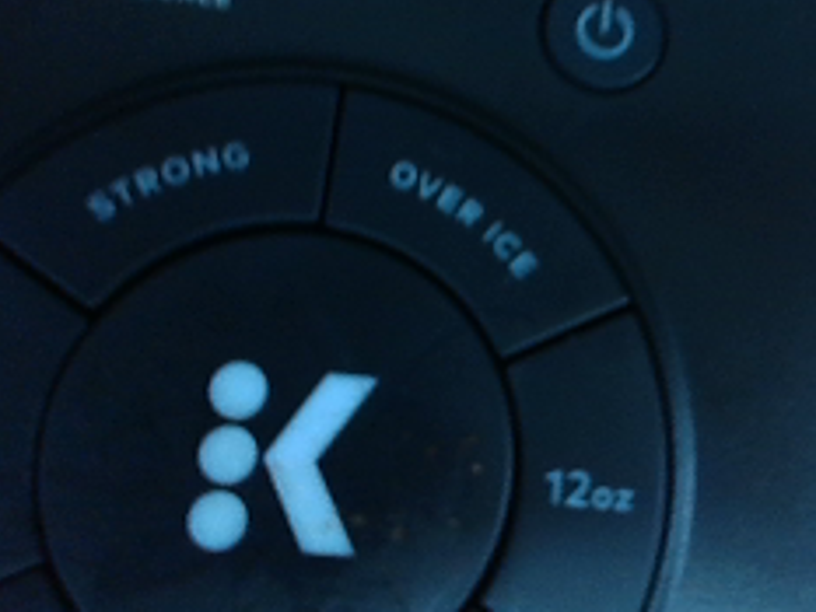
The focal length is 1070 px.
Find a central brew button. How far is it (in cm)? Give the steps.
Pixel: (285, 456)
Opposite edges: (47, 421), (509, 421)
Apparent size = 509 - 47 = 462 px
True size: about 3.8 cm
Depth = focal length * true size / apparent size = 1070 * 3.8 / 462 = 8.8 cm
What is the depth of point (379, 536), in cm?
9.0
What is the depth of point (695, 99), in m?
0.10
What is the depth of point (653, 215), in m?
0.10
